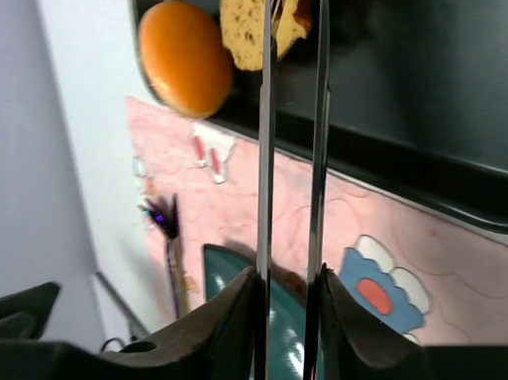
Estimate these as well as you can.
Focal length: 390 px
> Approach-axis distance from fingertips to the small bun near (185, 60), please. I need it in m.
approximately 0.148 meters
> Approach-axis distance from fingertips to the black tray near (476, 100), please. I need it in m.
approximately 0.059 meters
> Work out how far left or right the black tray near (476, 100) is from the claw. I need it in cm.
right 7.5 centimeters
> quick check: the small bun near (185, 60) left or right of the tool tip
left
